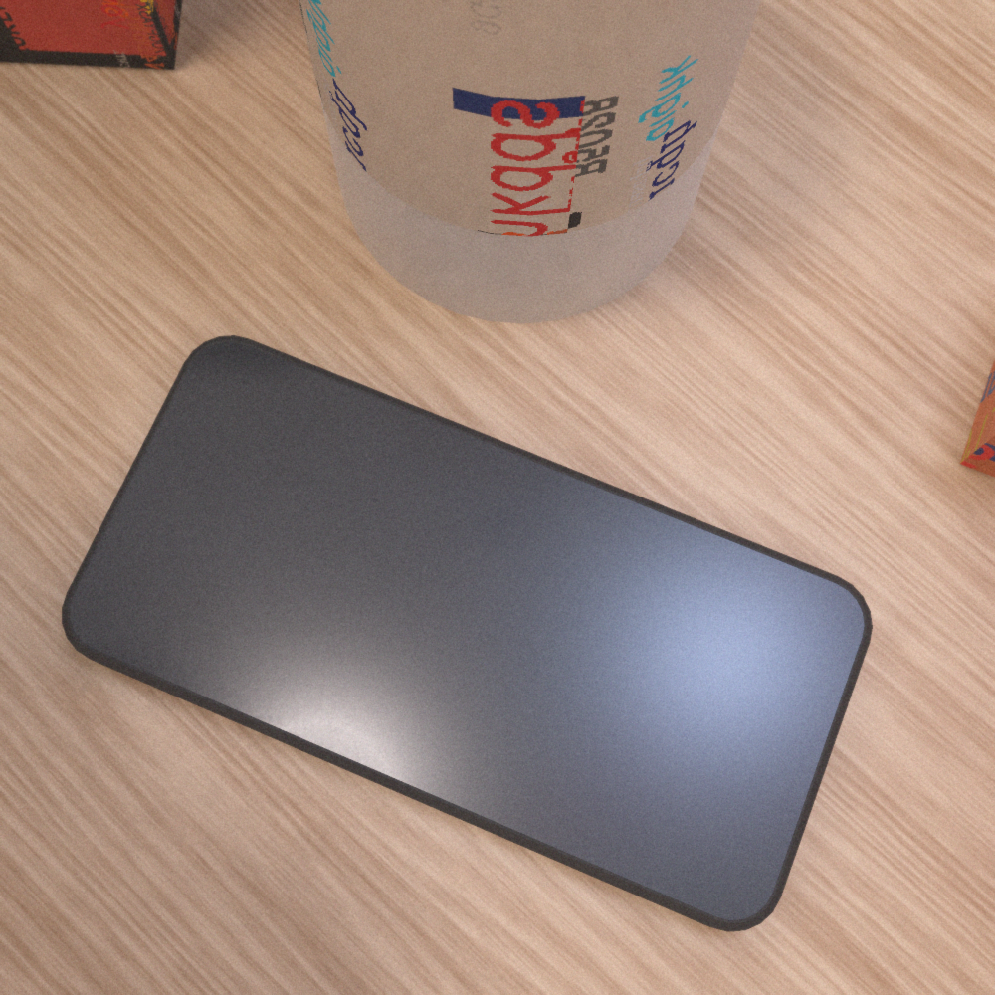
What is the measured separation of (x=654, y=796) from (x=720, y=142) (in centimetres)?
13.6

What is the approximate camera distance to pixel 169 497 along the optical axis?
0.250 meters

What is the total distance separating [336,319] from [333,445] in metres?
0.030

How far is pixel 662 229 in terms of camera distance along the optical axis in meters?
0.252

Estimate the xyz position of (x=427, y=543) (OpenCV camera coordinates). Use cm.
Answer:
(-1.3, 0.9, 24.8)

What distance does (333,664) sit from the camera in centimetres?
24.3

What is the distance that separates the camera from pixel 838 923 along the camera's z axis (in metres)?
0.240

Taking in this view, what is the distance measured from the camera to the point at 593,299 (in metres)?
0.264

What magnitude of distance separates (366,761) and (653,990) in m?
0.065

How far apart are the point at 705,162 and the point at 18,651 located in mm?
159

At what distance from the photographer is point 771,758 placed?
0.784ft

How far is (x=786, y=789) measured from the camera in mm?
238

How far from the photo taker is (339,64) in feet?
0.667

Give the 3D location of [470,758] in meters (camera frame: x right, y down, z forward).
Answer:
(-0.005, 0.047, 0.238)

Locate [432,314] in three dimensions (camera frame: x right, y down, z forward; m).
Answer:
(-0.013, -0.037, 0.269)

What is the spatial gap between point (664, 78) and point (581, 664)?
10.5cm

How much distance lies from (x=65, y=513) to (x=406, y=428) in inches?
2.70

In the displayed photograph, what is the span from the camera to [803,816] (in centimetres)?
23.7
